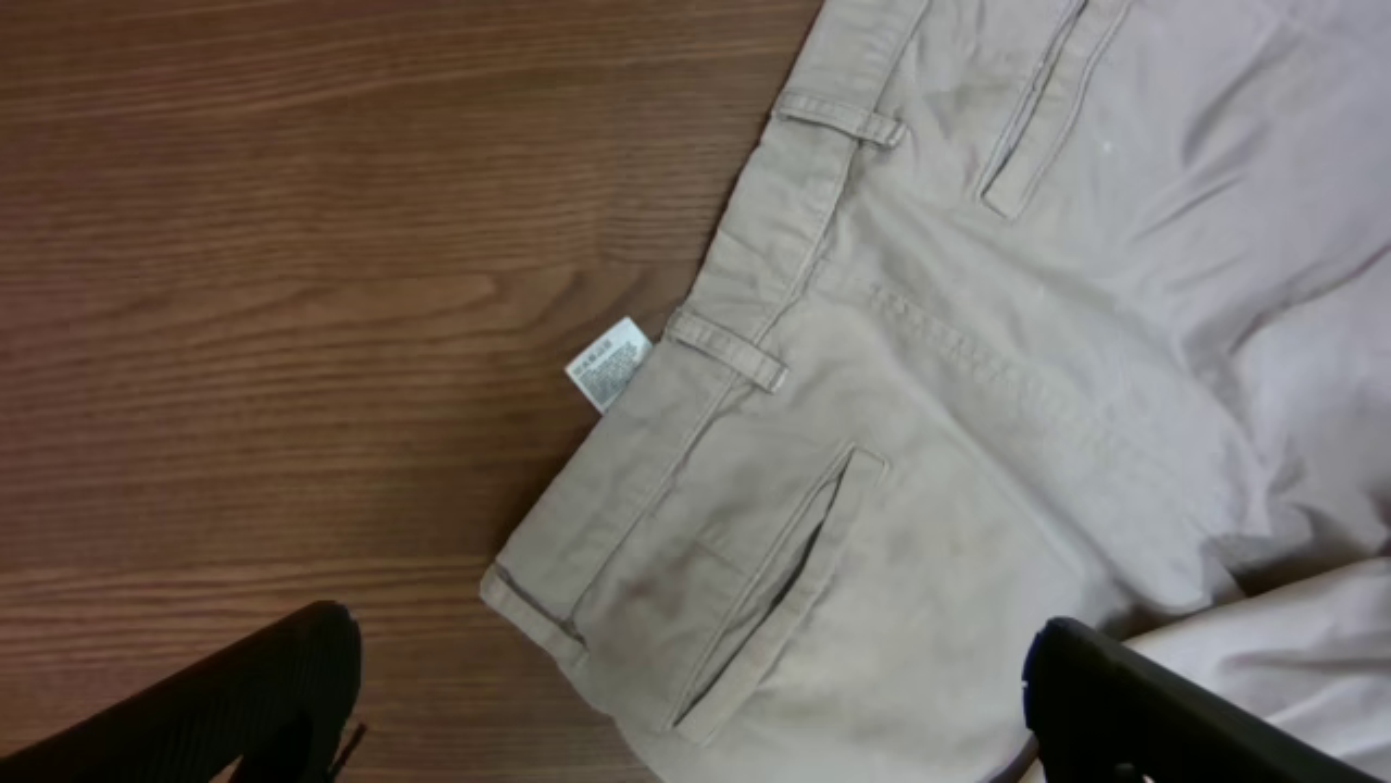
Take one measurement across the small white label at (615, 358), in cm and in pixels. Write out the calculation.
Real span ≈ 3.6 cm
Edges: (583, 391), (641, 333)
Span in the image = √((641 − 583)² + (391 − 333)²) = 82 px
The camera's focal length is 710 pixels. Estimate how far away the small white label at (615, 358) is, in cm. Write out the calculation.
Depth = focal length × real span / span in the image = 710 × 3.6 / 82 = 31.2 cm
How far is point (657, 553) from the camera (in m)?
0.312
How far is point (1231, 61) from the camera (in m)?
0.308
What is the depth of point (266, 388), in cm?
31.3
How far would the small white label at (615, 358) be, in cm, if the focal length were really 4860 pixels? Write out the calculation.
Depth = focal length × real span / span in the image = 4860 × 3.6 / 82 = 213.4 cm
